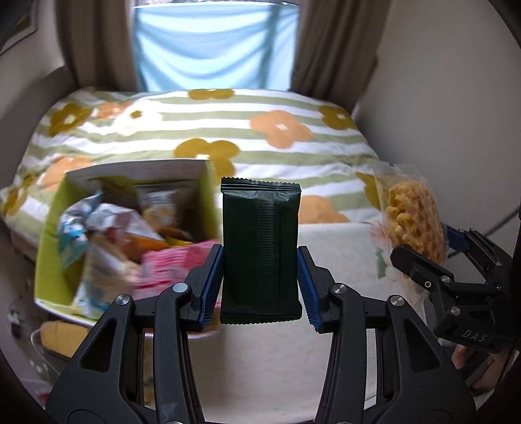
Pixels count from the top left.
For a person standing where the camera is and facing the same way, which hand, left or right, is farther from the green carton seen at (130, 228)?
right
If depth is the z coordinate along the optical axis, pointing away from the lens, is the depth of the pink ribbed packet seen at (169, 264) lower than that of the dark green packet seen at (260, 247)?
no
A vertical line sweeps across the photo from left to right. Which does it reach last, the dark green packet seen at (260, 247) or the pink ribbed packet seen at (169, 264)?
the dark green packet
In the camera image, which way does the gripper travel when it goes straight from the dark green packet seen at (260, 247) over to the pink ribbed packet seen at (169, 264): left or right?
left
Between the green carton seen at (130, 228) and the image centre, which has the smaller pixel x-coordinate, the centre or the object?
the object
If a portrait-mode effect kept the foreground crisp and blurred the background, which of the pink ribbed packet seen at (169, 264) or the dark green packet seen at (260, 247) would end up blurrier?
the pink ribbed packet
